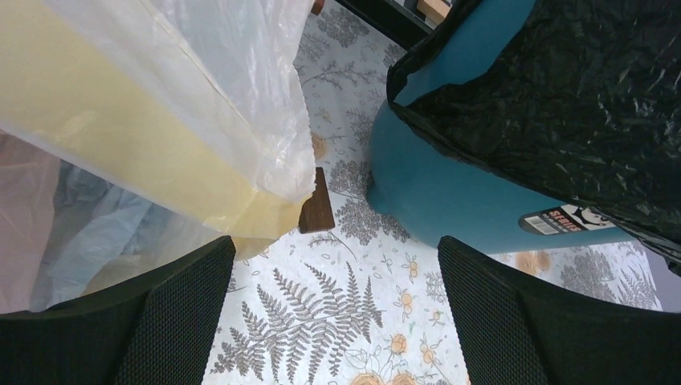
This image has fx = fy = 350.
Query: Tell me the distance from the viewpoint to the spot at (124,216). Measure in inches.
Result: 7.3 inches.
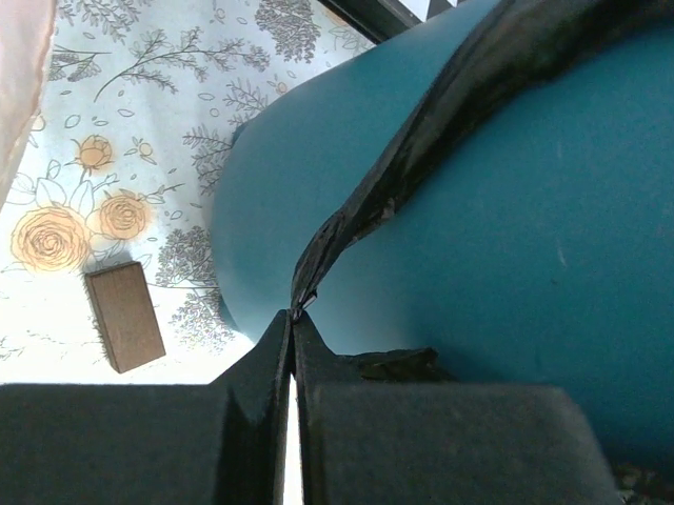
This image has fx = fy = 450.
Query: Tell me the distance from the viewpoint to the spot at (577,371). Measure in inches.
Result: 3.9 inches.
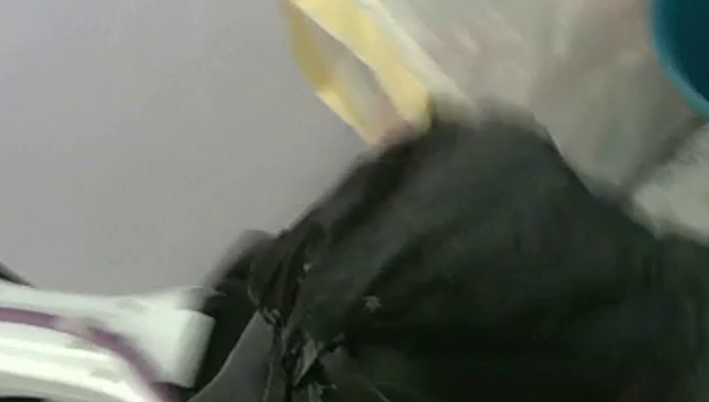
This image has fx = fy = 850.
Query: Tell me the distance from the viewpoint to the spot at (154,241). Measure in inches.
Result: 36.1 inches.
